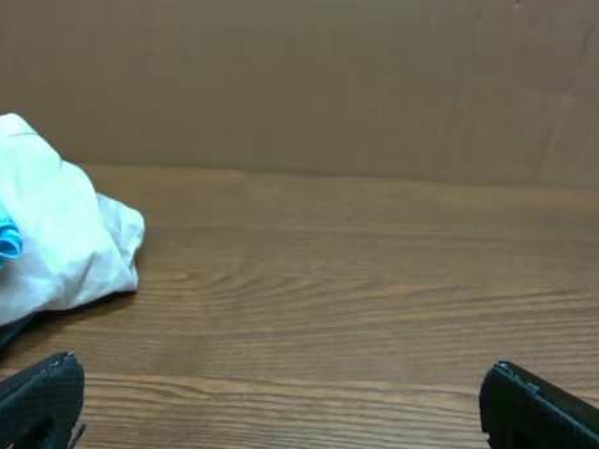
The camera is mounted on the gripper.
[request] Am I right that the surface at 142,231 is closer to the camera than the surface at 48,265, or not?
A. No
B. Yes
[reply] A
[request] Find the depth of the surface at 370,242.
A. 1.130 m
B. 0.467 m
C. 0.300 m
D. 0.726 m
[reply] B
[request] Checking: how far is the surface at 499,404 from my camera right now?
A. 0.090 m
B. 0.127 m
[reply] A
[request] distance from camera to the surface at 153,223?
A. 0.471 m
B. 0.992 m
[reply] A
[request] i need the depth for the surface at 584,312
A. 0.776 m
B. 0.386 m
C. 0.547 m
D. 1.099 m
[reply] B
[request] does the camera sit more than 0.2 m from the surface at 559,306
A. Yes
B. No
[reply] A
